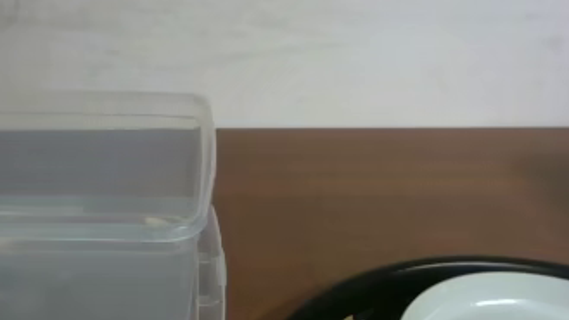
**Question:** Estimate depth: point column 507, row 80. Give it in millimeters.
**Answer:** Approximately 672 mm.

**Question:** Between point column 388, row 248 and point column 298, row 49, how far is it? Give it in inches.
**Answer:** Approximately 10.1 in.

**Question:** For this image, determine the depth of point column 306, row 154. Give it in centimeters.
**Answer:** Approximately 59.1 cm.

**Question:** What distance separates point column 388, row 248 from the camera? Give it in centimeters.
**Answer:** Approximately 45.2 cm.

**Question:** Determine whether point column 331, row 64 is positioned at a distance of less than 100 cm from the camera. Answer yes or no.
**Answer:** Yes.

